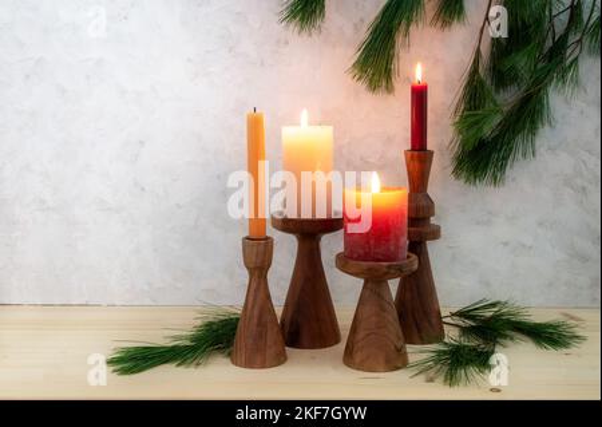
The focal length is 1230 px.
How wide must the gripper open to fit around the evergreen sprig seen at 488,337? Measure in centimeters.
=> Something like 7.9 cm.
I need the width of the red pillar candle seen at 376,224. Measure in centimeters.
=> 6.6 cm, roughly.
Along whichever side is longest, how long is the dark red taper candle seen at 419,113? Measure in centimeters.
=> About 9.7 cm.
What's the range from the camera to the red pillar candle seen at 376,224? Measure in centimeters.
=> 128.6 cm from the camera.
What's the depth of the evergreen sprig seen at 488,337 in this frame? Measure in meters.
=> Roughly 1.405 m from the viewpoint.
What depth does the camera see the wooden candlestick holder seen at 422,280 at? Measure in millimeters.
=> Around 1409 mm.
